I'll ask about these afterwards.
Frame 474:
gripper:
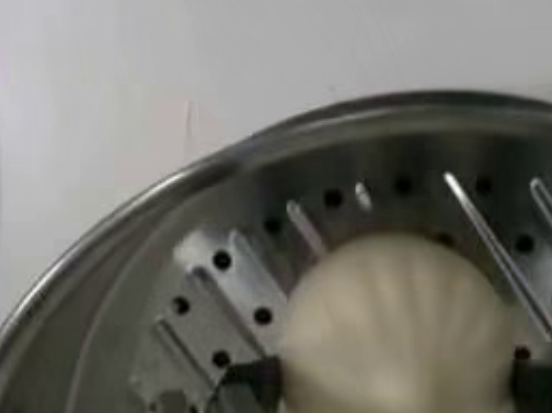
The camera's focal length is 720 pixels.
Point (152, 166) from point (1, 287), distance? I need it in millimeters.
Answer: about 118 mm
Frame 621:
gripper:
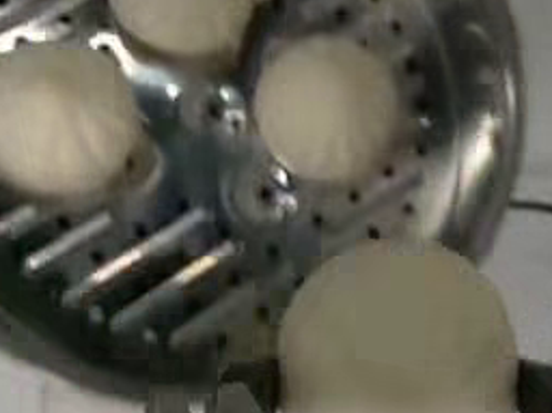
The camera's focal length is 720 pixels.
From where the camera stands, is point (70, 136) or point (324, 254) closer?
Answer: point (70, 136)
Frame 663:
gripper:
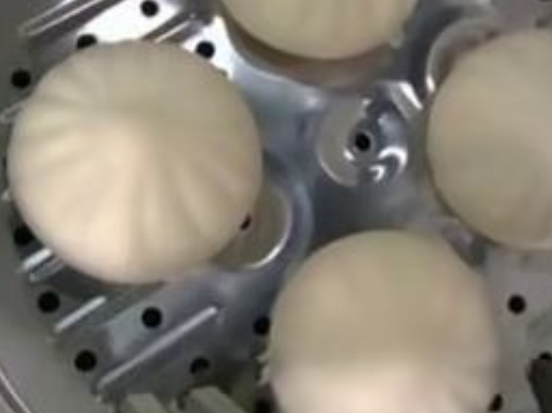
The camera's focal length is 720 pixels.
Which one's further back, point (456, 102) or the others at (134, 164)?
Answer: point (456, 102)
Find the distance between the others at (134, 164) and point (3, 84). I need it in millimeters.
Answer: about 76 mm
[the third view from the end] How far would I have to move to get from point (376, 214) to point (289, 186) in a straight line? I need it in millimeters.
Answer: about 31 mm
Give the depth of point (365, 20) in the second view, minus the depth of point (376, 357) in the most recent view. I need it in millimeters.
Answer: 206 mm
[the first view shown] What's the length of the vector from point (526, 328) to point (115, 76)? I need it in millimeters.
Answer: about 263 mm
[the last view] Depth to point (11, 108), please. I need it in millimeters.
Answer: about 251 mm
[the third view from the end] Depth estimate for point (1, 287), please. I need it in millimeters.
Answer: about 438 mm
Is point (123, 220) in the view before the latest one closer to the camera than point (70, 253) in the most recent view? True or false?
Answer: false
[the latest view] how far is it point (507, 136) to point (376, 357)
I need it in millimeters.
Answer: about 86 mm
